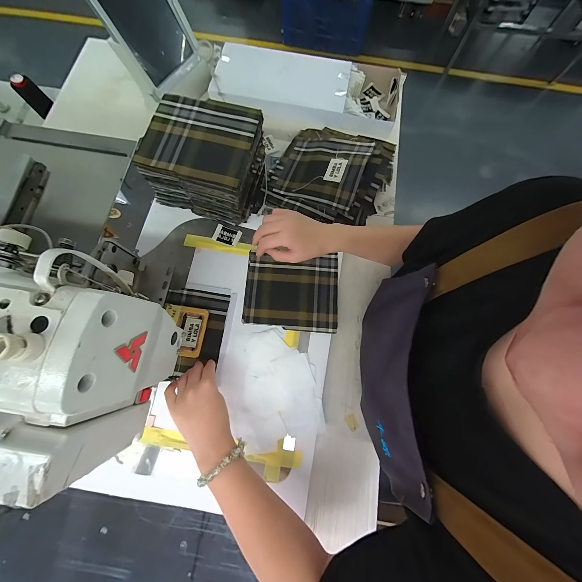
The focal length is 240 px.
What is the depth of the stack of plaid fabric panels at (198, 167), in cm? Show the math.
Edges: (138, 142), (263, 173)
Real size ≈ 23.3 cm
Apparent size = √((263 − 138)² + (173 − 142)²) = 129 px
Distance = focal length × real size ÷ apparent size = 240 × 23.3 ÷ 129 = 43.3 cm
